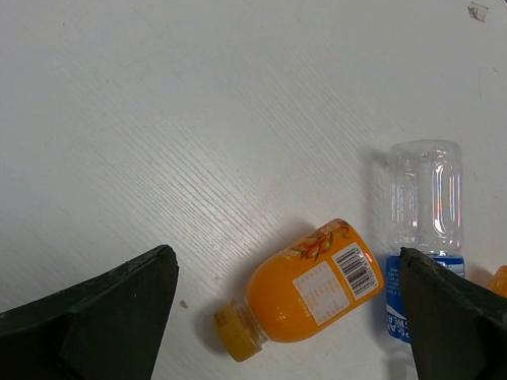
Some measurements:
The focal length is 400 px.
Prompt: From the camera's view, to reach the bottle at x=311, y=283, which way must the blue label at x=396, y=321 travel horizontally?
Response: left

Prompt: Quick one: the bottle narrower than 2.5 cm? (Y/N)
Response: N

